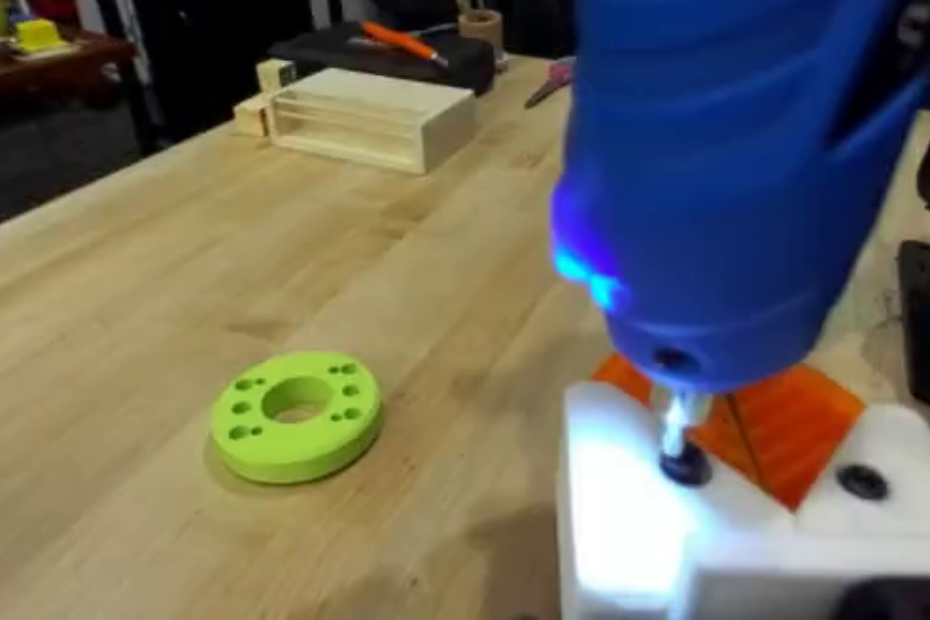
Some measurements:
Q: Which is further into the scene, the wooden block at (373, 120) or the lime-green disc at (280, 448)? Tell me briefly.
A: Looks like the wooden block.
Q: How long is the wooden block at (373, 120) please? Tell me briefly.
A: About 0.210 metres.
